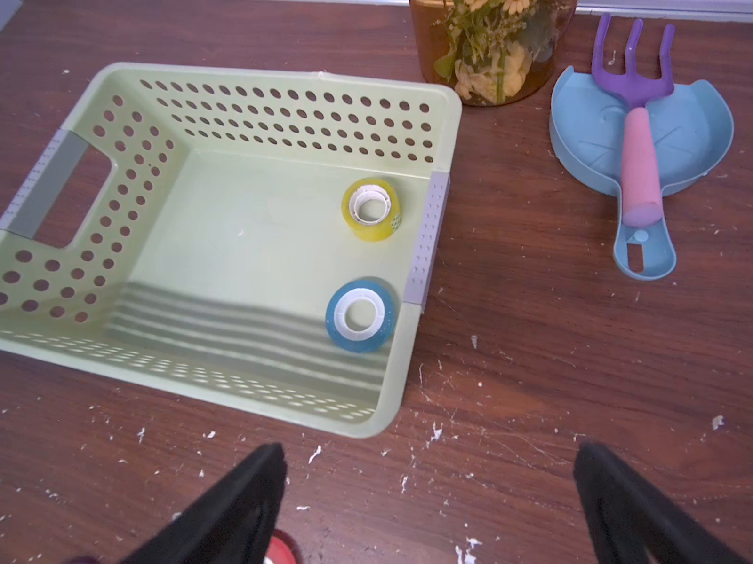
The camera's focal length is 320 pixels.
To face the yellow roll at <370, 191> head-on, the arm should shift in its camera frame up.
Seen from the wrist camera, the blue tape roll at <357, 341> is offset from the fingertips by 0.052 m to the left.
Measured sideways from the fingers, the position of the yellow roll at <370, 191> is 0.047 m to the left.
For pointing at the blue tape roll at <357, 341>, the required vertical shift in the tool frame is down.
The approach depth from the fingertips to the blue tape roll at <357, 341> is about 0.141 m.
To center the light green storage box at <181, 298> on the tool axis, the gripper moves 0.219 m to the left and 0.051 m down.
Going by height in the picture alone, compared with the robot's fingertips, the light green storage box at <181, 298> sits higher.
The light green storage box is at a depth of 0.286 m.
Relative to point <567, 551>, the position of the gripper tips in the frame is higher.
